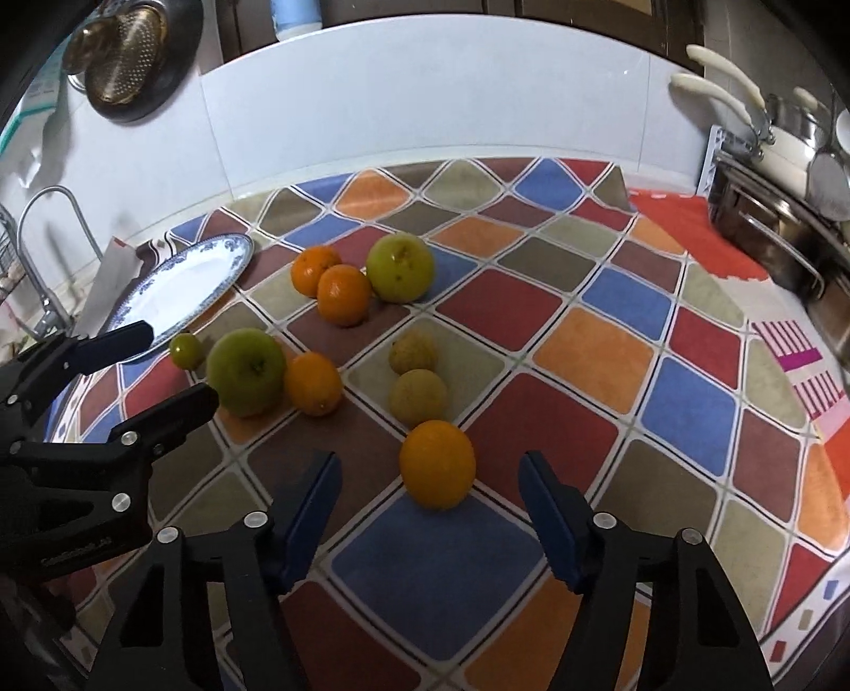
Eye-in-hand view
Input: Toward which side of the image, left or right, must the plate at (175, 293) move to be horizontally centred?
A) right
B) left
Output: A) right
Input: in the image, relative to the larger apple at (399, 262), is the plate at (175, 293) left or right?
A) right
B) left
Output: B) left
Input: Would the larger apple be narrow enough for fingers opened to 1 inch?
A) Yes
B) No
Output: B) No
